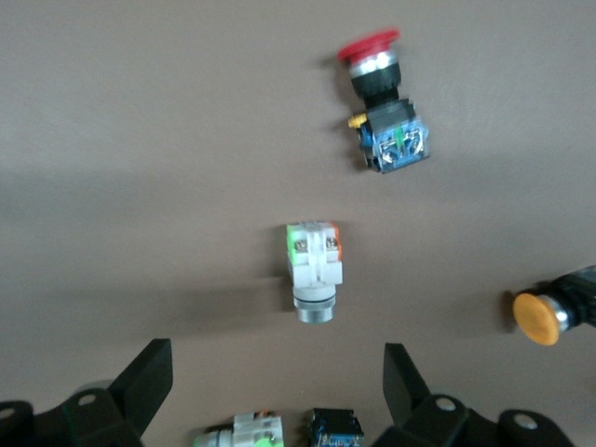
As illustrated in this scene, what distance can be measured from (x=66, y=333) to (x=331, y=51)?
0.824ft

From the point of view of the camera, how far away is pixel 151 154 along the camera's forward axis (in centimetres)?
22.2

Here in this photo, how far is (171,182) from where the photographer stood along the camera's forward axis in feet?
0.75

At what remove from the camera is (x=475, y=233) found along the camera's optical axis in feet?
0.87

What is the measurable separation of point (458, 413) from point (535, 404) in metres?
0.27

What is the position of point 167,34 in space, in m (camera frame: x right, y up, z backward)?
(-0.079, 0.113, -0.211)

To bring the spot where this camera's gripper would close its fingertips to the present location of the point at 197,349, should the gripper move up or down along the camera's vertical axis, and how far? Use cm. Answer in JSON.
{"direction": "down", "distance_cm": 2.3}

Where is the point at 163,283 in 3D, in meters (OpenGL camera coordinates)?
(-0.091, -0.037, -0.239)

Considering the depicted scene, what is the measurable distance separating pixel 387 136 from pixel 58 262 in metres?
0.22

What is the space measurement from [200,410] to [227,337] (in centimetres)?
6.0

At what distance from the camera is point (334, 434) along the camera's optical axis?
251 mm

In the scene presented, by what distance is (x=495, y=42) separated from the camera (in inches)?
9.44

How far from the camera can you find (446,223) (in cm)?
26.0

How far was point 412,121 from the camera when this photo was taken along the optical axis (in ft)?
0.70

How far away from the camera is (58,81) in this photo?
8.17 inches

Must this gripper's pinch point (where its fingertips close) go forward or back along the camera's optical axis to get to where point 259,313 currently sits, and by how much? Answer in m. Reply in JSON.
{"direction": "forward", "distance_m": 0.088}

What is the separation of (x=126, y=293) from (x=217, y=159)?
10.7 centimetres

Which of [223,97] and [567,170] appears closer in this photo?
[223,97]

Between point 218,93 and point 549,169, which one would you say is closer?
point 218,93

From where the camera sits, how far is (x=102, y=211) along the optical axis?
0.23 m

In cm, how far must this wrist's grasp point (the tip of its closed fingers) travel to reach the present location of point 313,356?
10.7

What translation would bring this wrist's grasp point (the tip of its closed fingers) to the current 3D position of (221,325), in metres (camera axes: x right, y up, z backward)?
(-0.045, -0.006, -0.086)

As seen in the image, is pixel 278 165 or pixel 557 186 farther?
pixel 557 186

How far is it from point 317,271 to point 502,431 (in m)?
0.13

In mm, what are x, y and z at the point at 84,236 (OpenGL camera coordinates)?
(-137, -5, -226)
